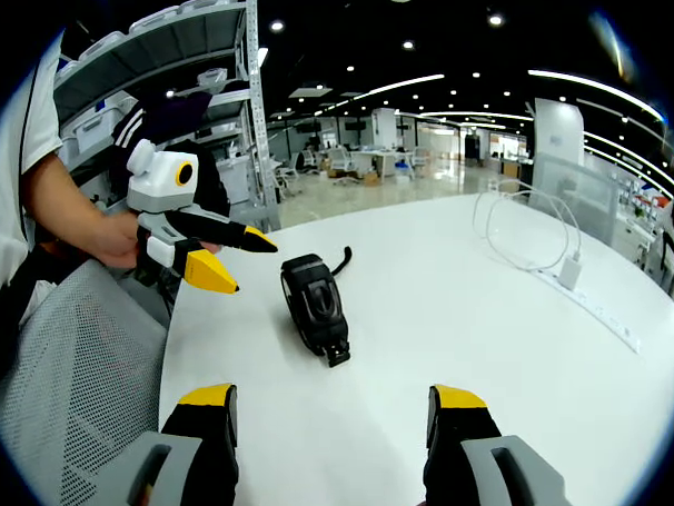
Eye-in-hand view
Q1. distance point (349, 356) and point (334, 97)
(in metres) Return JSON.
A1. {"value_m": 5.89}

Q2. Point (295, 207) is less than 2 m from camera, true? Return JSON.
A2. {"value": false}

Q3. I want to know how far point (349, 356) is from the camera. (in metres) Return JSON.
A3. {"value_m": 0.22}

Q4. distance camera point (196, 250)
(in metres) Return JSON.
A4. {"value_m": 0.17}

